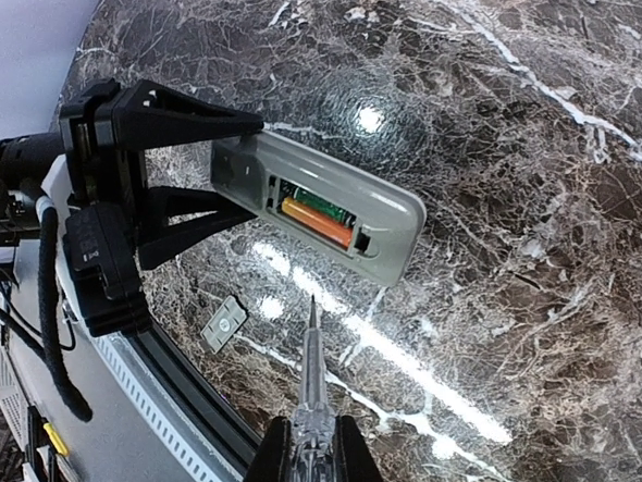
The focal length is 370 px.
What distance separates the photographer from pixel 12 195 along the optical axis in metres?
0.15

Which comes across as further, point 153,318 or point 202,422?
point 153,318

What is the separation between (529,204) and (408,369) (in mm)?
127

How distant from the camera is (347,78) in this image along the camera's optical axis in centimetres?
24.5

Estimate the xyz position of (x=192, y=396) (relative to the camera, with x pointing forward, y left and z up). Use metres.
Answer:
(0.326, 0.124, -0.151)

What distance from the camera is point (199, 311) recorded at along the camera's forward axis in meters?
0.32

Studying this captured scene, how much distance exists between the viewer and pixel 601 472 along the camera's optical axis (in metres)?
0.16

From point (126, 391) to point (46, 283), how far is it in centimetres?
35.1

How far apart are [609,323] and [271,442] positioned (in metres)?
0.20

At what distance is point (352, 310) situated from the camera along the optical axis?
9.72 inches

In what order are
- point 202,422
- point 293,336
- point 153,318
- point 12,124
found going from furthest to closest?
point 12,124
point 153,318
point 202,422
point 293,336

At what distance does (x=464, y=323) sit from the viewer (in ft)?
0.69

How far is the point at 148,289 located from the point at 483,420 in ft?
1.07

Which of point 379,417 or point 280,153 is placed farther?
point 379,417

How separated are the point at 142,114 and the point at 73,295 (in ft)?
0.29

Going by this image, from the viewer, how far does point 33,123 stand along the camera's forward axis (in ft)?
1.62

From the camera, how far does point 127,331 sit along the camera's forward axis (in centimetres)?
11.9

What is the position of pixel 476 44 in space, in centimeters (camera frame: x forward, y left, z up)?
(20.2, -9.9, 12.5)

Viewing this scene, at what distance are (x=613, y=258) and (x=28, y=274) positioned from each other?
0.81m

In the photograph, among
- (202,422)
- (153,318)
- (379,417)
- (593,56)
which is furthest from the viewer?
(153,318)

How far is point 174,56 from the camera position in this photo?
337 millimetres

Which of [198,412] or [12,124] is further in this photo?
[12,124]

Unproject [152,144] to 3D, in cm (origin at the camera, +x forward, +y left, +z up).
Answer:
(16.0, 7.9, 4.6)
